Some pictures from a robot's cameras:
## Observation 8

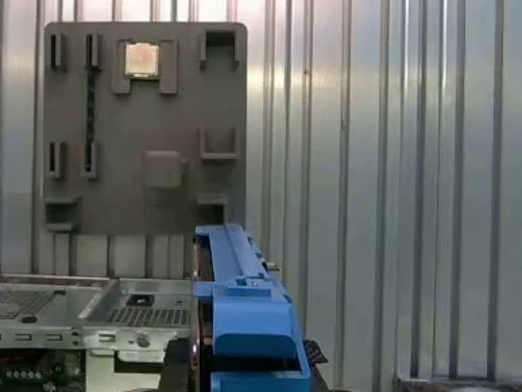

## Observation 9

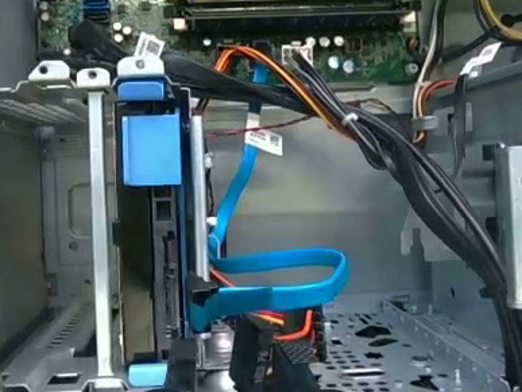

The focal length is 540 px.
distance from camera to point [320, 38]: 33.2 centimeters
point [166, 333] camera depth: 20.3 centimeters
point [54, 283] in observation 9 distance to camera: 34.4 centimeters
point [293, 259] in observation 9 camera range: 23.8 centimeters
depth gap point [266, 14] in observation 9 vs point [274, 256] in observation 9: 7.9 centimeters
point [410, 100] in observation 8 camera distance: 56.7 centimeters
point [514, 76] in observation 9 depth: 25.5 centimeters
